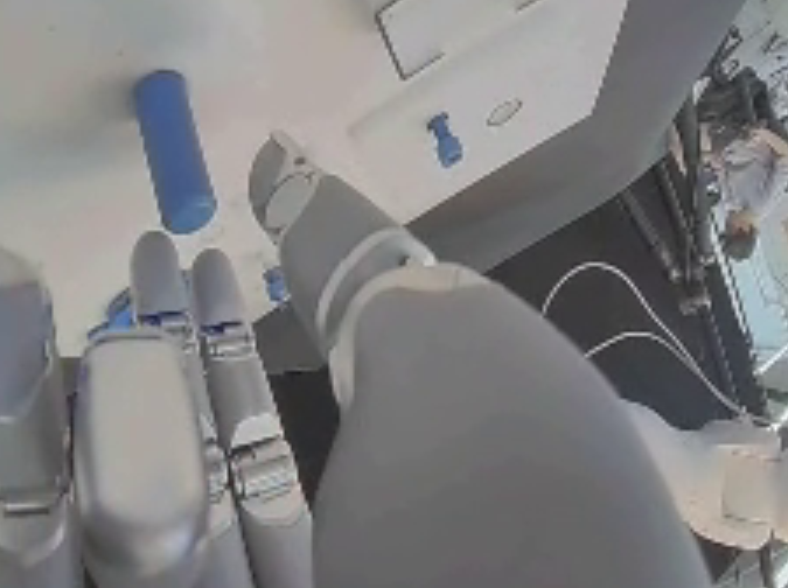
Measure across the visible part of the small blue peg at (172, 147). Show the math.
Real span ≈ 4.3 cm
Opposite edges: (153, 71), (194, 234)
Apparent span = √((194 − 153)² + (234 − 71)²) = 168 px
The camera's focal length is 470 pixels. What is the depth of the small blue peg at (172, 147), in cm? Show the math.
Distance from the camera = focal length × real span ÷ apparent span = 470 × 4.3 ÷ 168 = 12.0 cm
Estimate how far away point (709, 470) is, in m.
0.414
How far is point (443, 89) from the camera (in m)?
0.206
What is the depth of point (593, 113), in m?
0.323
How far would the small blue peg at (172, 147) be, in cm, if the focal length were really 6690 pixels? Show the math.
Distance from the camera = focal length × real span ÷ apparent span = 6690 × 4.3 ÷ 168 = 171.2 cm
